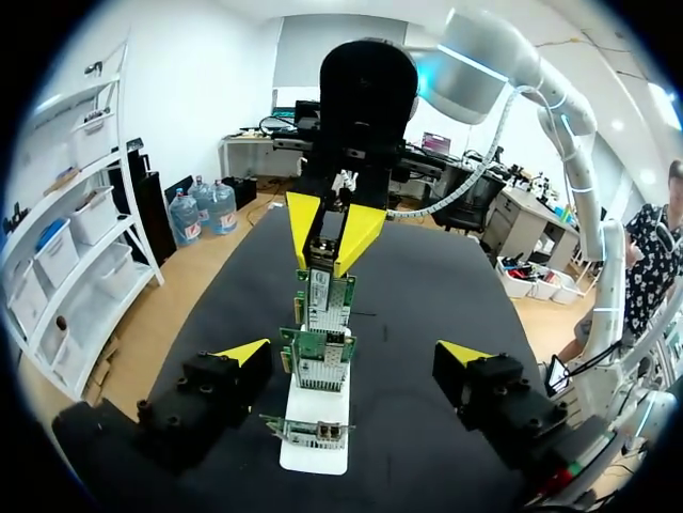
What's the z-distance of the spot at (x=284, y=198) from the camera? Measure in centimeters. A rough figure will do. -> 257 cm
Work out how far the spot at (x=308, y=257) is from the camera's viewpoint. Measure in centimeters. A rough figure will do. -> 12 cm
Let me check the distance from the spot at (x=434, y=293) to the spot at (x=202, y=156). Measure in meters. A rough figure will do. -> 2.67 m
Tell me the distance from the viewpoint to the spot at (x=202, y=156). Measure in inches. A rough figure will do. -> 75 in
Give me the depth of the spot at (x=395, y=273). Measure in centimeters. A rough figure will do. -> 49 cm
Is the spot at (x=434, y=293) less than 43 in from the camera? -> yes
